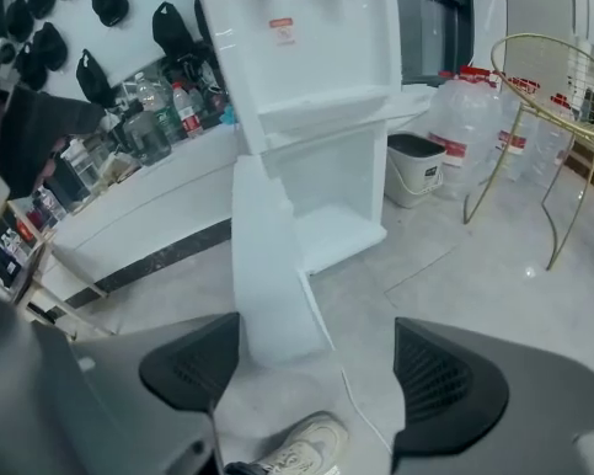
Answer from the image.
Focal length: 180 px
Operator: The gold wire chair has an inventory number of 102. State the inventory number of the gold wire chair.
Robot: 102
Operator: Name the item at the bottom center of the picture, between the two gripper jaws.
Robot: A shoe
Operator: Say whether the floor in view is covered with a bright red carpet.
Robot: No, it isn't.
Operator: Say the depth of the white bucket located at (415, 164).
Robot: 50.4 cm
Operator: Is the point at (367, 238) in front of the point at (246, 164), as seen from the camera?
Robot: Nope
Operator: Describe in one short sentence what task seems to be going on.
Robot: A two-jawed gripper is being held open in front of a white cabinet-like unit.
